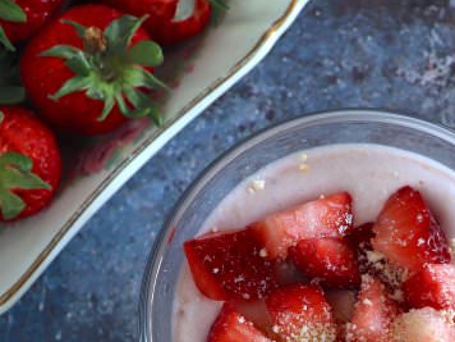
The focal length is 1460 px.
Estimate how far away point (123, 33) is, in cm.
30.4
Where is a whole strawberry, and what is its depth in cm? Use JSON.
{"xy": [91, 71], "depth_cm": 30.3}
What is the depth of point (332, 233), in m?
0.311
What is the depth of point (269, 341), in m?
0.307
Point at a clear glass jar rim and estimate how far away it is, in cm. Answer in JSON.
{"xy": [393, 121], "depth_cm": 32.8}
